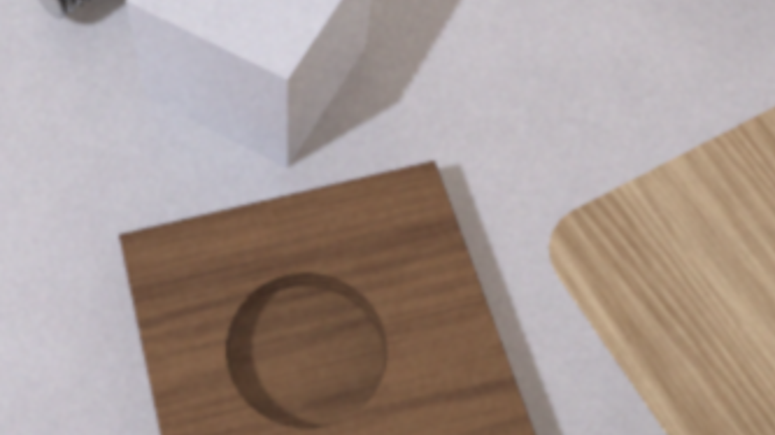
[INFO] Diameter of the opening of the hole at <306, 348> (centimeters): 3.4 cm
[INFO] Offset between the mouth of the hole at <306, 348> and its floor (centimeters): 0.8 cm
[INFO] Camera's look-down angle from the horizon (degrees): 65 deg
